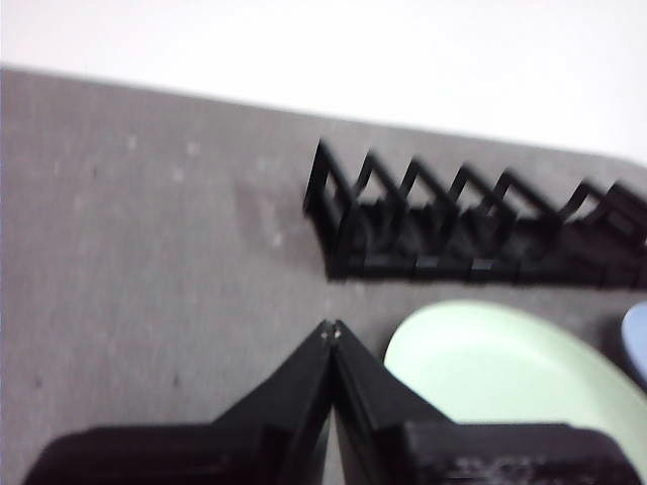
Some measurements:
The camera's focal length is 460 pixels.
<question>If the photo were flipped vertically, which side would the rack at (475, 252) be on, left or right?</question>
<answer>Right</answer>
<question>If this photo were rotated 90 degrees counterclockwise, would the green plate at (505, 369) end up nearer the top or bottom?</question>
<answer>Top</answer>
